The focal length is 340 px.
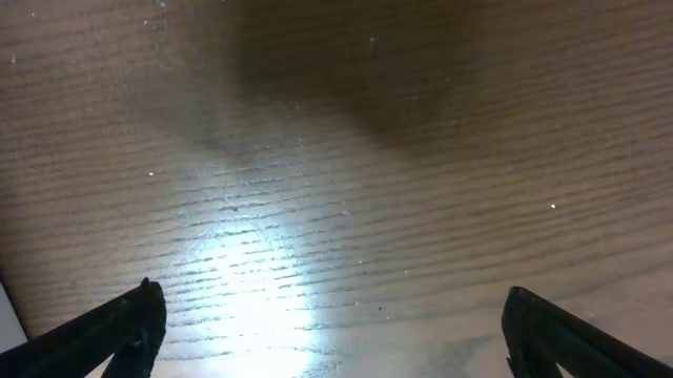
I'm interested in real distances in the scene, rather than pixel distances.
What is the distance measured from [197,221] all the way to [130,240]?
0.03 m

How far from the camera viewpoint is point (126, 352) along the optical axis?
8.3cm

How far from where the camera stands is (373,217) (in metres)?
0.15

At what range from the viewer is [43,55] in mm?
128

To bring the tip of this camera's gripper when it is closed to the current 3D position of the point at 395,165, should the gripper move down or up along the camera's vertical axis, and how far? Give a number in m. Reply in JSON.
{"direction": "up", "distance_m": 0.045}

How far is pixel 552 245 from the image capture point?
164 millimetres

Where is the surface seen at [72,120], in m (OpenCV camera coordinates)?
(-0.104, -0.027, 0.135)

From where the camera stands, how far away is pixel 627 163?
155mm

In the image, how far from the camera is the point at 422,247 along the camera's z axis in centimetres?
15.9

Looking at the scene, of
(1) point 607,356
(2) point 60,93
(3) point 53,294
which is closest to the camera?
(1) point 607,356

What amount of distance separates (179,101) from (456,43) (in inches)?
4.49

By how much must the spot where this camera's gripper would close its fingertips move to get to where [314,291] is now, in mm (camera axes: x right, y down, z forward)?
(-9, 14, 67)

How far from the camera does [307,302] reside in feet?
0.53

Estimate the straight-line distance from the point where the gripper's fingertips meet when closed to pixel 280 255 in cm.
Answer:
6.6

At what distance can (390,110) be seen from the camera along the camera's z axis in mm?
142

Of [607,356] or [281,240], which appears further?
[281,240]

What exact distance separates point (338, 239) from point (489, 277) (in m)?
0.08

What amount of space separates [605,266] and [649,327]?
0.161ft

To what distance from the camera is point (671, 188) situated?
0.16 m

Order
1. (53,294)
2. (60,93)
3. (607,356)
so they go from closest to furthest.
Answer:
(607,356), (60,93), (53,294)

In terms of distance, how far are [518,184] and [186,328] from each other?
0.17 meters

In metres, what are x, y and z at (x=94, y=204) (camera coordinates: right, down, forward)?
(-0.102, 0.007, 0.144)

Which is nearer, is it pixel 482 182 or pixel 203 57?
pixel 203 57

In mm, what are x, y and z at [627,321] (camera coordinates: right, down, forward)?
(155, 71, 179)

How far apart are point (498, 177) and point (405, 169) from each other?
0.04 metres

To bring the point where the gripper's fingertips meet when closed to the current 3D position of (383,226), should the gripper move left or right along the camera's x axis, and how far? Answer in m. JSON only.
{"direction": "right", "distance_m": 0.023}
